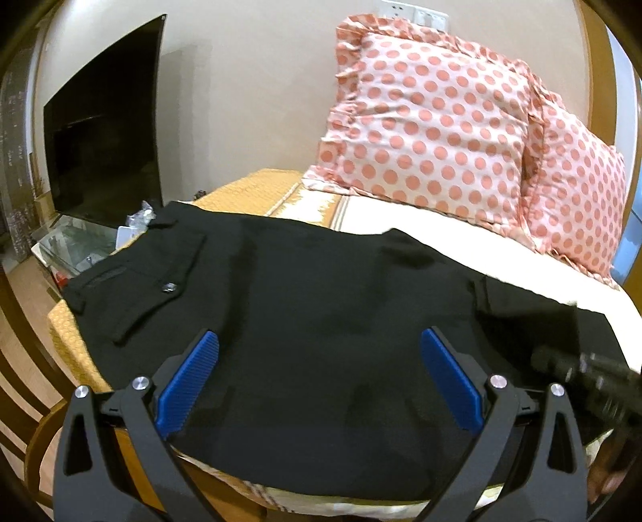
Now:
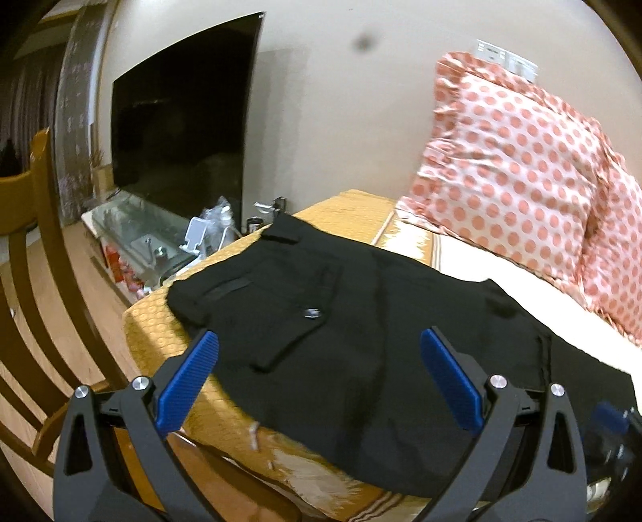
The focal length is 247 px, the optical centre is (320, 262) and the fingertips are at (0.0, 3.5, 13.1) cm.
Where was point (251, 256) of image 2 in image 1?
[134, 246]
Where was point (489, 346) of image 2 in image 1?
[391, 300]
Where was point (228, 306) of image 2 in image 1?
[102, 291]
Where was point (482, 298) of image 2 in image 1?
[377, 249]
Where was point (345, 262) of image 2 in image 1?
[214, 234]
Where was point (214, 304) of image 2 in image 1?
[91, 292]
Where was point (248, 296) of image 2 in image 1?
[121, 281]
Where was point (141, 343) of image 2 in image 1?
[64, 346]
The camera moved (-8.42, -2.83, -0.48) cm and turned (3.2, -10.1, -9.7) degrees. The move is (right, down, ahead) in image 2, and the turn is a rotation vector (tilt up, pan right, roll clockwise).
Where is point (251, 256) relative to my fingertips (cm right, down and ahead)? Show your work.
In image 1: (134, 246)
Lens distortion: too large to triangulate
Estimated depth ~ 24.7 cm
Right of the camera ~ -7.1 cm
Down from the camera ~ -0.6 cm
Offset = (right, down, depth) - fingertips = (-7.1, -0.6, 24.7) - (0.0, 3.5, 13.1) = (-7.1, -4.1, 11.6) cm
Between the fingers? no
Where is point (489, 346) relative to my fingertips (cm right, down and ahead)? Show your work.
In image 1: (391, 300)
Lens distortion: too large to triangulate
Estimated depth ~ 20.1 cm
Right of the camera ~ 17.6 cm
Down from the camera ~ 8.7 cm
Offset = (right, down, depth) - fingertips = (17.6, 8.7, 20.1) - (0.0, 3.5, 13.1) = (17.6, 5.2, 7.0) cm
Between the fingers? no
